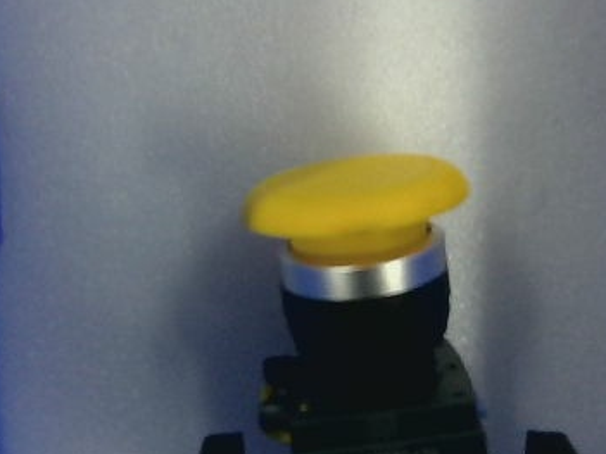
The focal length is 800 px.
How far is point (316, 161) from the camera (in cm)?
16.0
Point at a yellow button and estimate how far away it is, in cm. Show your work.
Pixel: (361, 209)
Edge pixels: (246, 220), (462, 200)
Size in the image = √((462 - 246)² + (220 - 200)²) = 217 px
True size ≈ 3.7 cm
Distance = focal length × true size / size in the image = 800 × 3.7 / 217 = 13.6 cm
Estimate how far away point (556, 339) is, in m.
0.167
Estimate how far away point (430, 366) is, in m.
0.141
